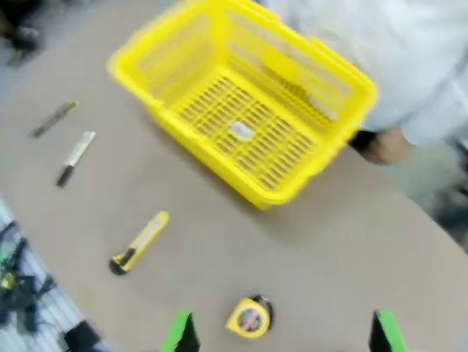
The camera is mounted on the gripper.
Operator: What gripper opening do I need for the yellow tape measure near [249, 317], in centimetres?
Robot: 6.5 centimetres.
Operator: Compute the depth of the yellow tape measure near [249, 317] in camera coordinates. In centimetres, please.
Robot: 50.4 centimetres.
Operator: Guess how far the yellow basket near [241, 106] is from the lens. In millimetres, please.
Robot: 614 millimetres.
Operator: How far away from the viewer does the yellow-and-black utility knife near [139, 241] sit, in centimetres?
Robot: 52.4 centimetres.
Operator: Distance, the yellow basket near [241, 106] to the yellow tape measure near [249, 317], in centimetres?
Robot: 40.0 centimetres.
